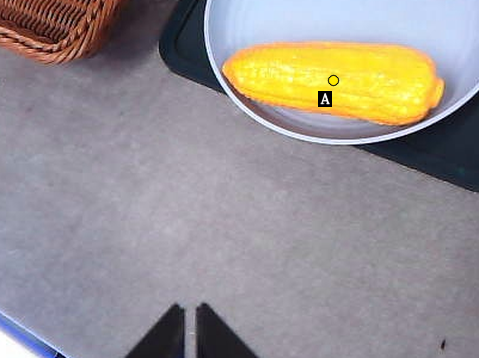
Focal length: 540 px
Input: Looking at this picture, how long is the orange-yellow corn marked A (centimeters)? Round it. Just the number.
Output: 14
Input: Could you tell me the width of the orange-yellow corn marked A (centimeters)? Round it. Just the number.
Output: 5
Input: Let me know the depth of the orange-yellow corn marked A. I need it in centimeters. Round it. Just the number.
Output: 33
